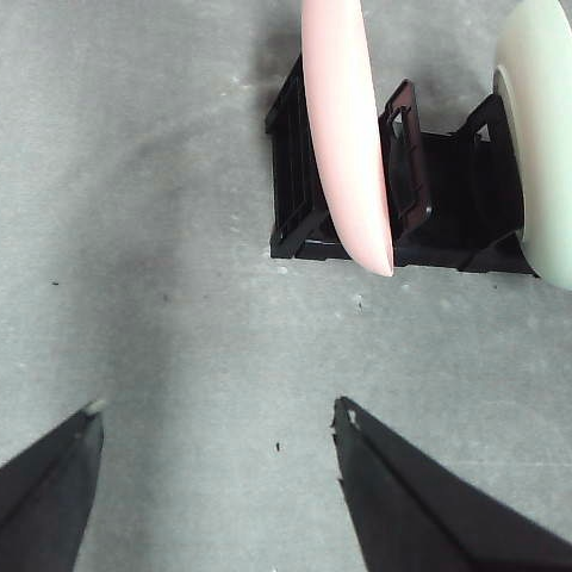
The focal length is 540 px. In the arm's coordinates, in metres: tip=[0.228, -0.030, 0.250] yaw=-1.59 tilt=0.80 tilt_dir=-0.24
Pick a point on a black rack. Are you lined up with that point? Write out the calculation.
Black rack: pixel (455, 196)
Where the gripper would land if lowered straight down: (141, 485)
Offset right in the image ≈ 0.236 m
Offset up in the image ≈ 0.219 m
Image right, in the arm's axes = (cos(yaw), sin(yaw)) = (cos(-1.59), sin(-1.59)) = (-0.019, -1.000)
Image up, in the arm's axes = (-sin(yaw), cos(yaw)) = (1.000, -0.019)
Move = offset right × image right + offset up × image up = 0.236 × (-0.019, -1.000) + 0.219 × (1.000, -0.019) = (0.215, -0.240) m
New position = tip + move = (0.228, -0.030) + (0.215, -0.240) = (0.443, -0.270) m
Length of the move = √(0.215² + (-0.240)²) = 0.322 m
Lined up (within 0.02 m)? 0.322 ≥ 0.02, so no
